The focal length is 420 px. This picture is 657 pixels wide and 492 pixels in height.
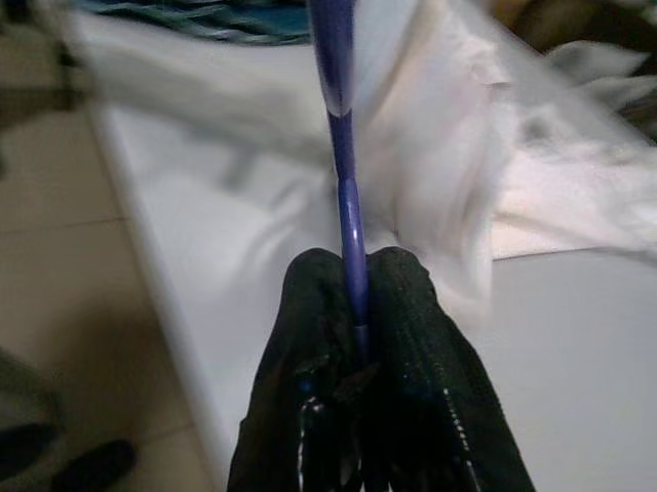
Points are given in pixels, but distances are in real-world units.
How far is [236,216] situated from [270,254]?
0.140 ft

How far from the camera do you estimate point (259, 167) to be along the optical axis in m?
0.310

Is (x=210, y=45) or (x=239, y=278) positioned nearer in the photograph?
(x=239, y=278)

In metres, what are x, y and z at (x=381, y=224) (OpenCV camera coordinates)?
(0.038, -0.016, 0.299)

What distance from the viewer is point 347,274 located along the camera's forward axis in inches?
3.34

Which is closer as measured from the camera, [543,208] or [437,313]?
[437,313]

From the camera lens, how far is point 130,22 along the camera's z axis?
36.9 centimetres

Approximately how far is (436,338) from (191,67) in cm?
39.4

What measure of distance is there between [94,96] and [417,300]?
1.070ft

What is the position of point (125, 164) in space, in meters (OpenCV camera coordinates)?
(-0.132, -0.054, 0.269)

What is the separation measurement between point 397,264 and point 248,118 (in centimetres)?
30.9

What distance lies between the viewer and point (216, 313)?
199mm

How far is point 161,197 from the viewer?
0.851ft

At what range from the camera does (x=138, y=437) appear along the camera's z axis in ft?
2.697

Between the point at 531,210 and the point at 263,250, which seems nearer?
the point at 263,250

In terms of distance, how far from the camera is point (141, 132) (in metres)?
0.296

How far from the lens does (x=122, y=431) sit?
0.818 m

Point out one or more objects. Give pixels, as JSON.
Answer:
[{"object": "blue hanger", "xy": [343, 196]}]
